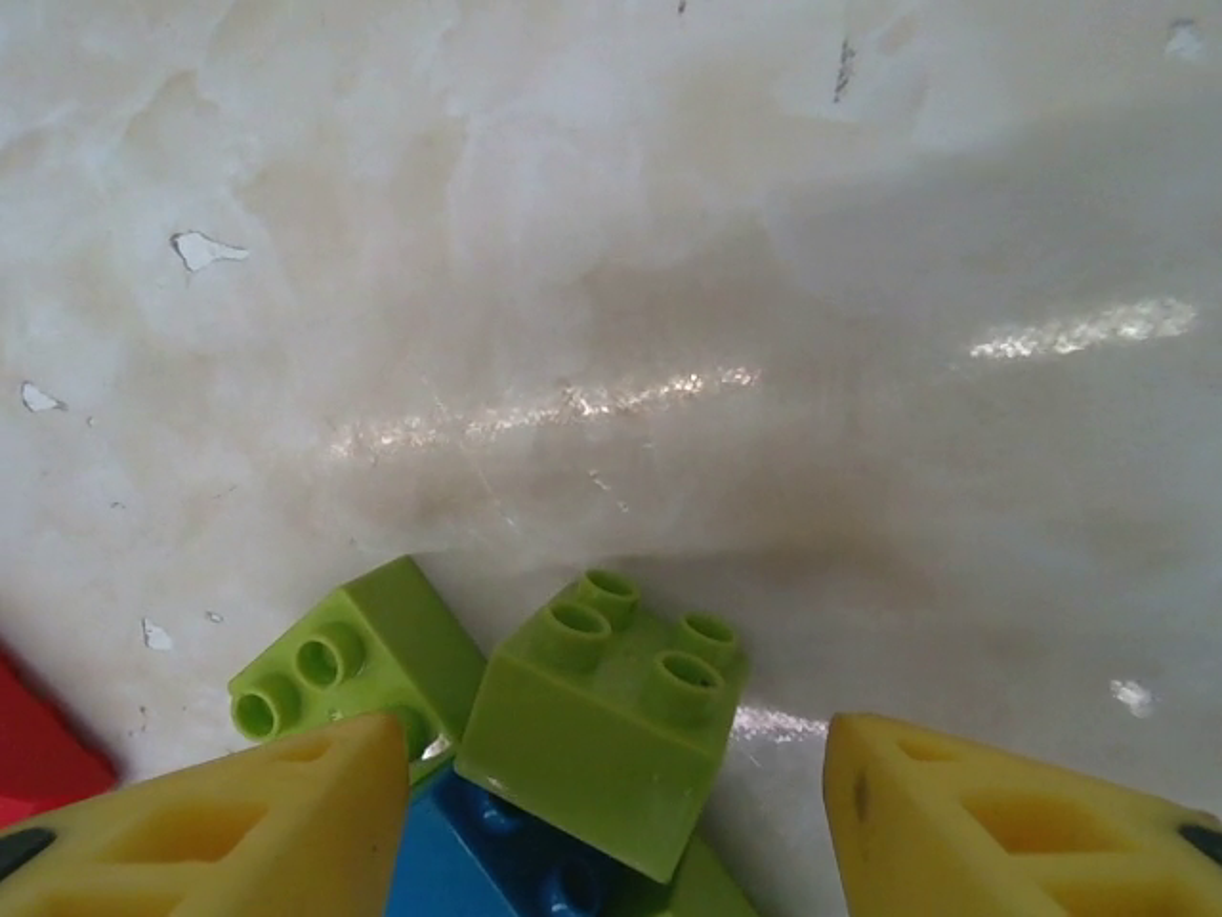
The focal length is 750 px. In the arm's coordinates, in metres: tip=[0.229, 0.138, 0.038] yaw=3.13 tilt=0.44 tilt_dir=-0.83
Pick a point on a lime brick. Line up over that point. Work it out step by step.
Lime brick: pixel (592, 717)
Spot straight below the gripper: (617, 748)
Gap right in the image ≈ -0.003 m
Gap up in the image ≈ 0.004 m
Image right, in the arm's axes = (cos(yaw), sin(yaw)) = (cos(3.13), sin(3.13)) = (-1.000, 0.012)
Image up, in the arm's axes = (-sin(yaw), cos(yaw)) = (-0.012, -1.000)
Move = gap right × image right + gap up × image up = -0.003 × (-1.000, 0.012) + 0.004 × (-0.012, -1.000) = (0.003, -0.004) m
Goal = tip + move = (0.229, 0.138) + (0.003, -0.004) = (0.232, 0.134) m
Distance to move = √(0.003² + (-0.004)²) = 0.005 m
Lined up to begin with (within 0.02 m)? 0.005 < 0.02, so yes
